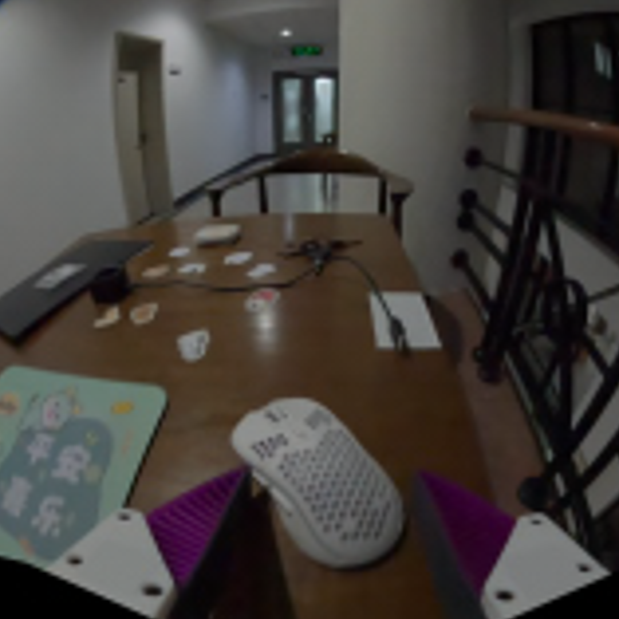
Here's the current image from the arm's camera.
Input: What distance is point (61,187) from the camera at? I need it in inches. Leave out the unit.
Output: 72.1
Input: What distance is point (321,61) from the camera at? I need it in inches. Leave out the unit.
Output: 209.7
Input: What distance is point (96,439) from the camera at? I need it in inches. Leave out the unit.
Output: 8.5
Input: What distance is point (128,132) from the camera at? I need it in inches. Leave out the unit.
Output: 109.5
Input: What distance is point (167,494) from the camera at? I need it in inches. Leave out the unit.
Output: 7.2
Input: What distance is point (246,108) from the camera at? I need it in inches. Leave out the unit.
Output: 218.8
